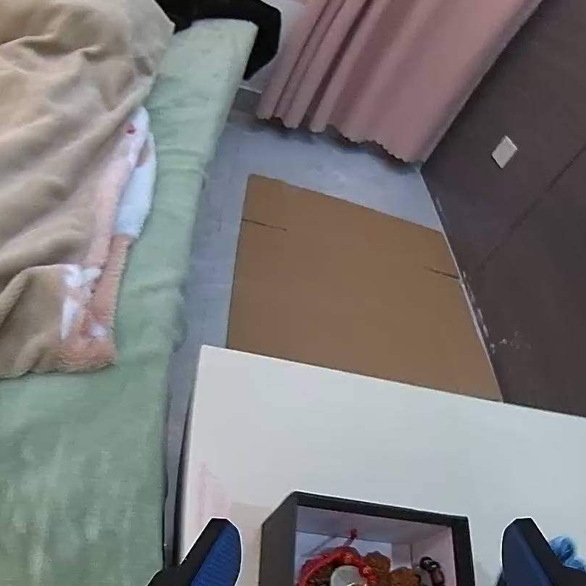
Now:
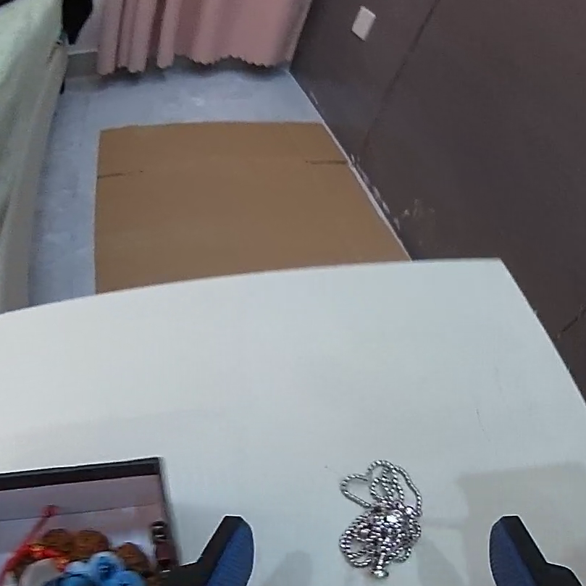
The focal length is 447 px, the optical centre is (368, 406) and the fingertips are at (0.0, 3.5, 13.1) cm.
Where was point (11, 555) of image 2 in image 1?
[315, 557]
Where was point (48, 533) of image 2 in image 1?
[340, 548]
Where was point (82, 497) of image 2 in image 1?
[374, 528]
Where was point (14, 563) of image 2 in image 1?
[323, 564]
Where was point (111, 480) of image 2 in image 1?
[411, 522]
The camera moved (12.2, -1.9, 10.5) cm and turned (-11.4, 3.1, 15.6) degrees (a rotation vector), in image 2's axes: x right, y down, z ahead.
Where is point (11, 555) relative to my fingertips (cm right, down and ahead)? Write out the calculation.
Match in image 1: (315, 557)
Lens distortion: too large to triangulate
Depth ≈ 14.4 cm
Right of the camera ≈ -16.0 cm
Down from the camera ≈ 6.7 cm
From the fingertips = (right, down, depth) − fingertips = (-16.0, 6.7, 14.4) − (0.0, 3.5, 13.1) = (-16.0, 3.2, 1.3) cm
If I closed now, would that point be between the fingertips? no
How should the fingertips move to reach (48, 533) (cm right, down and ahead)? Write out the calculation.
Match in image 1: (340, 548)
Lens distortion: too large to triangulate
Depth ≈ 14.8 cm
Right of the camera ≈ -13.5 cm
Down from the camera ≈ 5.4 cm
From the fingertips = (right, down, depth) − fingertips = (-13.5, 5.4, 14.8) − (0.0, 3.5, 13.1) = (-13.5, 1.9, 1.7) cm
If I closed now, would that point be between the fingertips? no
